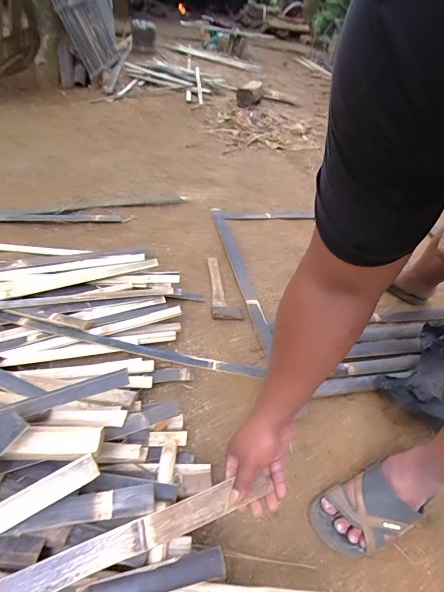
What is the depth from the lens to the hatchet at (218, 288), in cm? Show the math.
Opposite edges: (214, 257), (220, 320)
Actual size across the view ≈ 18.5 cm
Size in the image = √((220 − 214)² + (320 − 257)²) = 63 px
Focal length ≈ 350 px
Distance = focal length × actual size / size in the image = 350 × 18.5 / 63 = 102.8 cm
